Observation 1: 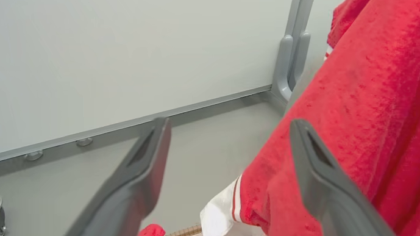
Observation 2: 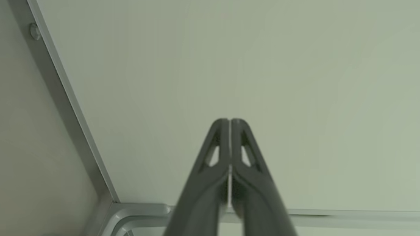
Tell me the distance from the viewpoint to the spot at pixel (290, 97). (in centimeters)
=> It's 65.5 cm away.
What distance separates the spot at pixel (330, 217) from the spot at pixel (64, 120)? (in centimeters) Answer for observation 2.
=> Looks like 80.8 cm.
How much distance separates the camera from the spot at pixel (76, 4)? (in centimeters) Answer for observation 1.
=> I'd estimate 53.1 cm.
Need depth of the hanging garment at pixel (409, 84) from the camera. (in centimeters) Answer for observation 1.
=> Approximately 16.2 cm.
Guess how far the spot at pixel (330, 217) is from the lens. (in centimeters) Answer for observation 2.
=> It's about 86.7 cm away.
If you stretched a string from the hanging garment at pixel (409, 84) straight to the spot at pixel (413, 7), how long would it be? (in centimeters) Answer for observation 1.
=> About 4.3 cm, straight-line.
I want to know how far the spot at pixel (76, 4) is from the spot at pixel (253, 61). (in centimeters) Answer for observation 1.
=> Straight line: 46.9 cm.
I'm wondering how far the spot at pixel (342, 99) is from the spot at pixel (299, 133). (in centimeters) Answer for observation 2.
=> 13.0 cm
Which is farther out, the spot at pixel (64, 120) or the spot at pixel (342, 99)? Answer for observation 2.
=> That's the spot at pixel (64, 120).
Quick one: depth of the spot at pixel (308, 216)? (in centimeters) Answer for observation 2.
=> About 88.5 cm.
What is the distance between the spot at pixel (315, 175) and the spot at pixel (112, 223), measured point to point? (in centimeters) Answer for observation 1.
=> That's roughly 5.4 cm.
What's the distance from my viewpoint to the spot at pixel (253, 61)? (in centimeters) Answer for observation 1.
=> Roughly 82.5 cm from the viewpoint.
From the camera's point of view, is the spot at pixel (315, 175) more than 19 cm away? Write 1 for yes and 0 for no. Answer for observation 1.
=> 0
